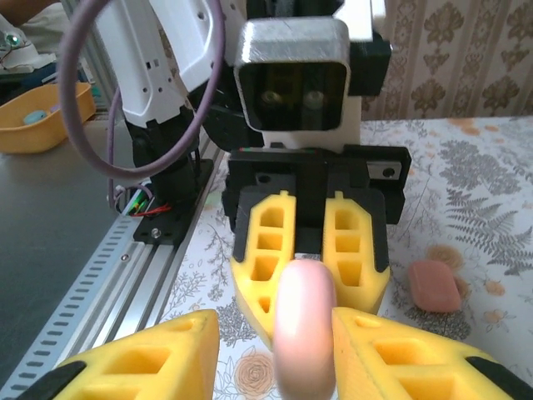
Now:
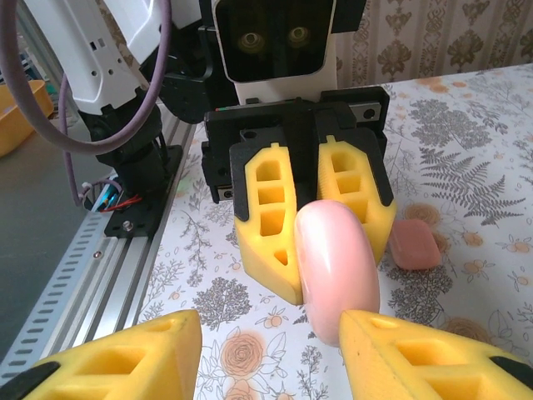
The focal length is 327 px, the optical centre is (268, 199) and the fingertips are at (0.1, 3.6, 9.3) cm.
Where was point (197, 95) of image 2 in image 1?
[236, 128]
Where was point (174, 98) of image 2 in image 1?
[215, 128]
